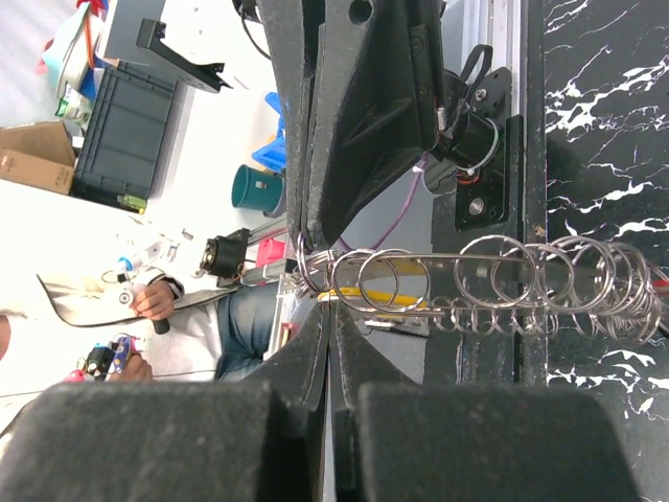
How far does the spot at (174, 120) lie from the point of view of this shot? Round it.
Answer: 2.23 meters
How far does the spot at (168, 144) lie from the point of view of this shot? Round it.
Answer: 2.22 meters
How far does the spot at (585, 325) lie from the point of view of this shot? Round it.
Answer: 0.35 meters
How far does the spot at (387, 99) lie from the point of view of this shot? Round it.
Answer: 0.17 meters
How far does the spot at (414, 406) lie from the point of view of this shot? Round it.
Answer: 0.04 meters
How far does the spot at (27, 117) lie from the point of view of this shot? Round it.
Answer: 1.93 meters
